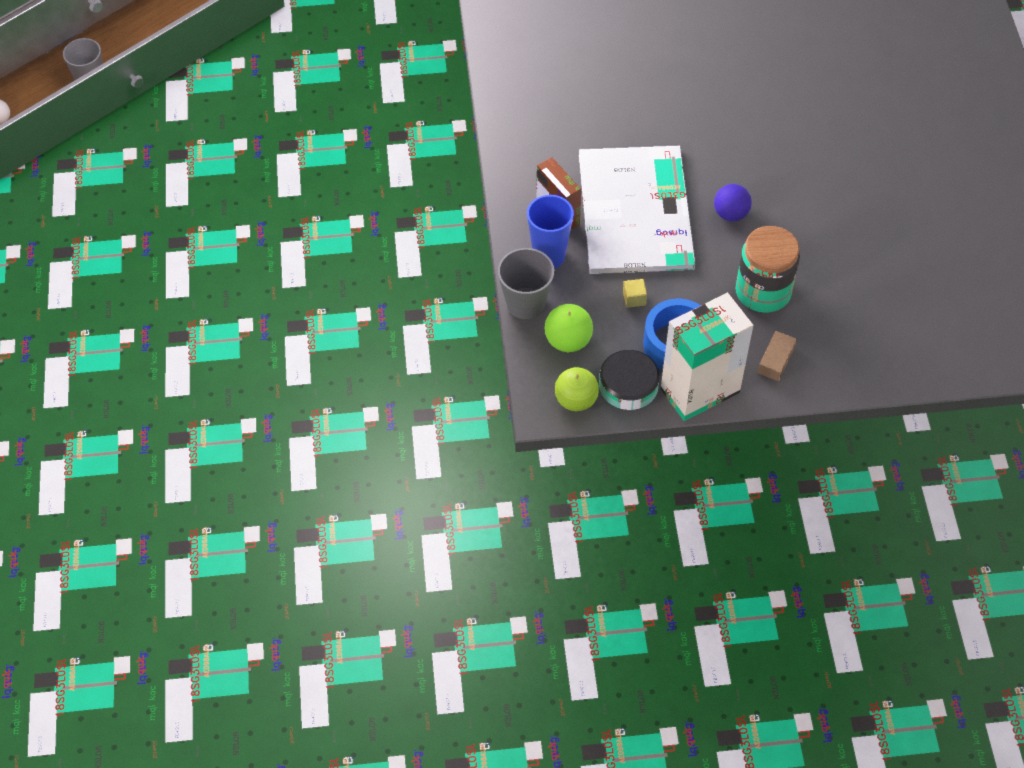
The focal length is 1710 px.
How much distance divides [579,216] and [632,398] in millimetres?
338

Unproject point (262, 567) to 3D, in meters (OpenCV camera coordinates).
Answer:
(-0.458, 0.337, 3.147)

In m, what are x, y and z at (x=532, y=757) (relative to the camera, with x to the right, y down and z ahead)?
(0.035, 0.643, 2.951)

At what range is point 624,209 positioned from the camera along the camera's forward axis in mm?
2613

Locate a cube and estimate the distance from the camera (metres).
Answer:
(634,293), 2.509 metres

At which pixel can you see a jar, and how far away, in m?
(767, 269), 2.436 m

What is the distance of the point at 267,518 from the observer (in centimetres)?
320.1

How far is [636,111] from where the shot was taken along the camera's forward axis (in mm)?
2735

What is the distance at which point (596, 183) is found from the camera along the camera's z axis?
264.0 cm

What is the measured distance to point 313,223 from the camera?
357.1 cm

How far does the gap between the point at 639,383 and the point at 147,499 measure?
3.942ft

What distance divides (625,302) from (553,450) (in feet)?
2.592

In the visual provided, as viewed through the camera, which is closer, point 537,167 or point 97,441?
point 537,167

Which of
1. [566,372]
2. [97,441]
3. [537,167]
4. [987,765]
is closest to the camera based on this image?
[566,372]

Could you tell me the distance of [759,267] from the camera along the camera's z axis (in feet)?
8.005

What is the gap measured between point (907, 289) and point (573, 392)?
0.547m

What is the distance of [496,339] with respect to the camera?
134.41 inches

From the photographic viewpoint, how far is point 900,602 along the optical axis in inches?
122.20

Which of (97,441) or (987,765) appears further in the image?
(97,441)
